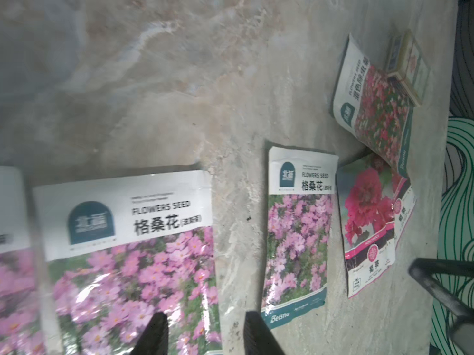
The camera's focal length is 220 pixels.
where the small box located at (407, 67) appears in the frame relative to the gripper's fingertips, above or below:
above
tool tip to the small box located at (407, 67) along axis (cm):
27
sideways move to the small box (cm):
28 to the right
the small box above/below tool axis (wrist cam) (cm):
10 up
